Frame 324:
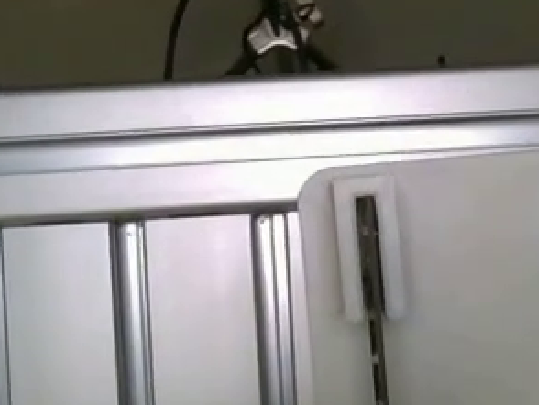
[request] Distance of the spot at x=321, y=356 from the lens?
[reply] Roughly 7.4 inches from the viewpoint.
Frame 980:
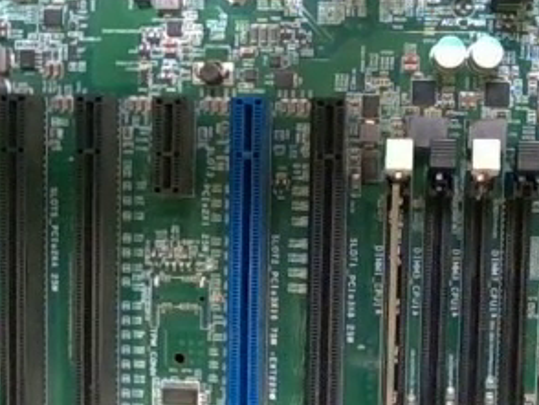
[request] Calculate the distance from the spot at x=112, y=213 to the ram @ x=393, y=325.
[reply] Close to 3.2 inches.
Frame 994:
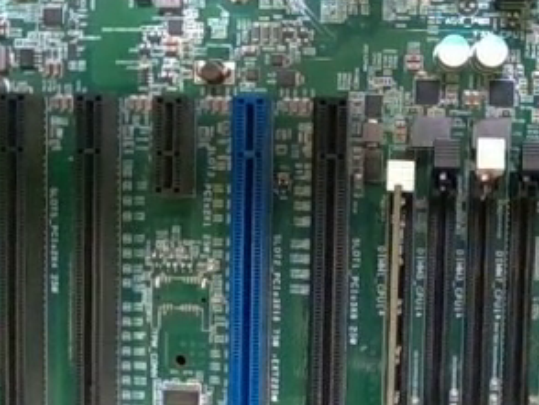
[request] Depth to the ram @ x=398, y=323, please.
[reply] 7.3 inches.
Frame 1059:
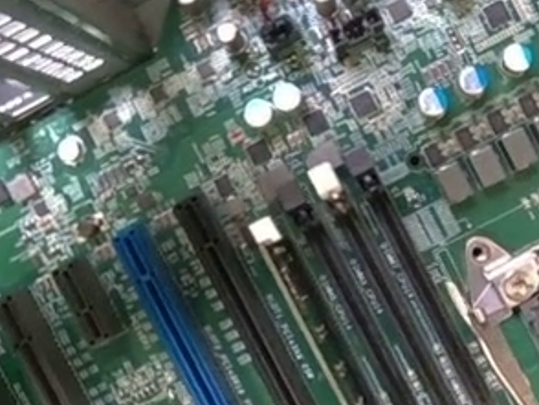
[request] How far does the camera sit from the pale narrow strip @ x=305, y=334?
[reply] Estimated at 8.3 inches.
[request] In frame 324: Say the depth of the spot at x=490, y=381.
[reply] 7.3 inches from the camera.
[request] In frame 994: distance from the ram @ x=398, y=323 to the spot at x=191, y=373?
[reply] I get 2.3 inches.
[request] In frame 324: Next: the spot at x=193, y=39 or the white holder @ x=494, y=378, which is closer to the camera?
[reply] The white holder @ x=494, y=378, I think.
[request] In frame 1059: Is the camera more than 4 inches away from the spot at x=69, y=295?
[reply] Yes.
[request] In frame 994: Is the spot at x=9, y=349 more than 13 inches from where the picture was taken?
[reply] No.
